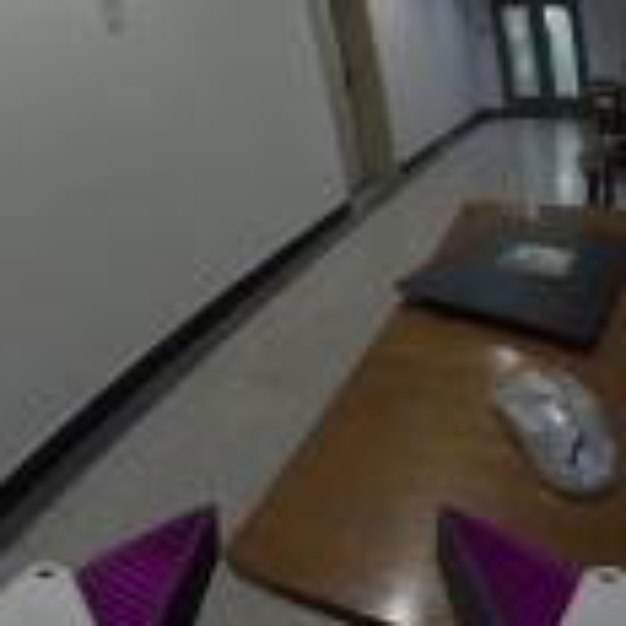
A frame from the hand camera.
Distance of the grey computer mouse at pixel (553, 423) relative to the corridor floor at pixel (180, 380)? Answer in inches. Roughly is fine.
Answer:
74 inches.
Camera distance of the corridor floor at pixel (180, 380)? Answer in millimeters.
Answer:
2004 millimeters.
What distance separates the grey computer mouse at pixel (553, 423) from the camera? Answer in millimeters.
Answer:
289 millimeters.
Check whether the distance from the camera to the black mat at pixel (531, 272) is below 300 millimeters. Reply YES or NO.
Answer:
NO.
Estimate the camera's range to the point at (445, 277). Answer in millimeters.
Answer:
529 millimeters.
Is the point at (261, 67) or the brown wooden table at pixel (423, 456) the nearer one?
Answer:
The brown wooden table at pixel (423, 456).
